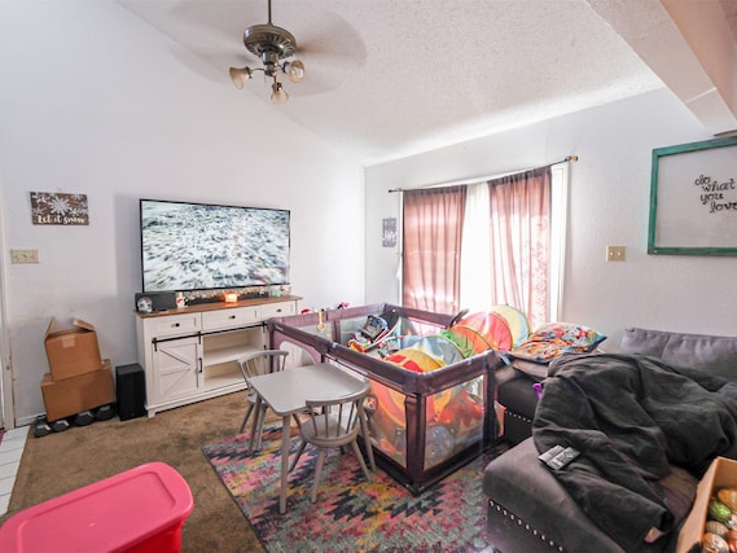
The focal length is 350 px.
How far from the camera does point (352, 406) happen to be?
189 centimetres

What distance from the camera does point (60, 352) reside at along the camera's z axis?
2491 mm

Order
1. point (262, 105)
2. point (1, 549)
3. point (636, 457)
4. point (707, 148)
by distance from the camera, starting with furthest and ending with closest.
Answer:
1. point (262, 105)
2. point (707, 148)
3. point (636, 457)
4. point (1, 549)

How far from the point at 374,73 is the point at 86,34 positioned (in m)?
2.31

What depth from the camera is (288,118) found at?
3.86m

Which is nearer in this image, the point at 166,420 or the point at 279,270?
the point at 166,420

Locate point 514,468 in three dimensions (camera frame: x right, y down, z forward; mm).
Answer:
(582, 766, 1417)

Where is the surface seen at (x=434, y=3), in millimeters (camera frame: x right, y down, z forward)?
(381, -1590, 2047)

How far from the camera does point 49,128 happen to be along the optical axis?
2.58 m

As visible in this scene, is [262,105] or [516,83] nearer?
[516,83]

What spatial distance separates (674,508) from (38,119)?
14.1 feet

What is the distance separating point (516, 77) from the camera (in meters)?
2.44

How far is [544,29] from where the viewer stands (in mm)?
2042

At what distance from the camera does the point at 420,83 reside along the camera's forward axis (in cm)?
275

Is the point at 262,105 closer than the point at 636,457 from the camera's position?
No

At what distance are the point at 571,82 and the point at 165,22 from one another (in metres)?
3.24

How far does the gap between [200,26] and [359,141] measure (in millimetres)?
1768

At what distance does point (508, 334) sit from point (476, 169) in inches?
63.0

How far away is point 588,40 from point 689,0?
852 mm

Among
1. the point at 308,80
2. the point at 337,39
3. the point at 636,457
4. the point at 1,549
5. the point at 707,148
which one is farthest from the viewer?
the point at 308,80

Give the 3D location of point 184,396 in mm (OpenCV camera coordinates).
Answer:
(-1558, 1018, 2903)

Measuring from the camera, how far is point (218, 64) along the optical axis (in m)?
3.24

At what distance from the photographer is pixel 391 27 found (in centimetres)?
230
